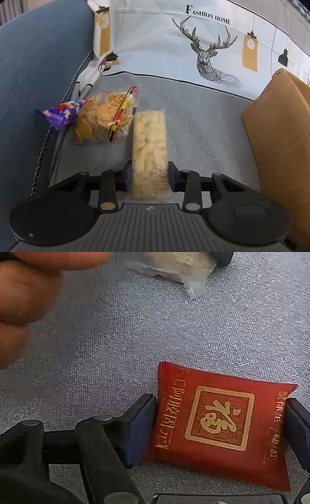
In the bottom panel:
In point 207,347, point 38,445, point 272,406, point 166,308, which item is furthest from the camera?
point 166,308

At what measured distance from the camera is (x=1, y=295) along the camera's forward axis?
0.086m

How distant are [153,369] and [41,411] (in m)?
0.068

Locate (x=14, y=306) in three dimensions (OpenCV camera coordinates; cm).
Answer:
(-4.2, -1.9, 9.0)

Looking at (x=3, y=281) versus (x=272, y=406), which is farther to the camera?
(x=272, y=406)

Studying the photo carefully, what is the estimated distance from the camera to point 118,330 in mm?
202

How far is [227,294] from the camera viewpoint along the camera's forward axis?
207mm

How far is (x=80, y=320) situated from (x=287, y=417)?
0.142 meters

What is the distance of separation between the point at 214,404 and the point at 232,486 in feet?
0.115

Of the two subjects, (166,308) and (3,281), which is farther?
(166,308)

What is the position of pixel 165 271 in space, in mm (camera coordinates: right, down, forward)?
(5, -68, 207)

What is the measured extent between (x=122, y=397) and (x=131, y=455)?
7.7cm

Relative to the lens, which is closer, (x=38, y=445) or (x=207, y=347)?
(x=38, y=445)

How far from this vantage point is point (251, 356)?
0.180 m

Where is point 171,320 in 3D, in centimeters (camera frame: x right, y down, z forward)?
(1.0, -3.5, 20.2)

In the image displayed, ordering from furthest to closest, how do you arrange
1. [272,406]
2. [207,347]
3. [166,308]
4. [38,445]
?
[166,308] > [207,347] > [272,406] > [38,445]

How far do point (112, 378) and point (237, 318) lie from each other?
82 millimetres

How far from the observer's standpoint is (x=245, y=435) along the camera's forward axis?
0.400ft

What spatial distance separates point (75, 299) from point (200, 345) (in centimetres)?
9.3

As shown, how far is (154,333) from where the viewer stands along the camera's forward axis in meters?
0.198

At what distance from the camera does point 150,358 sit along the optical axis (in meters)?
0.189

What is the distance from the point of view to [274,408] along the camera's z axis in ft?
0.407

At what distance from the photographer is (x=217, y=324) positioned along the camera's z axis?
0.640ft
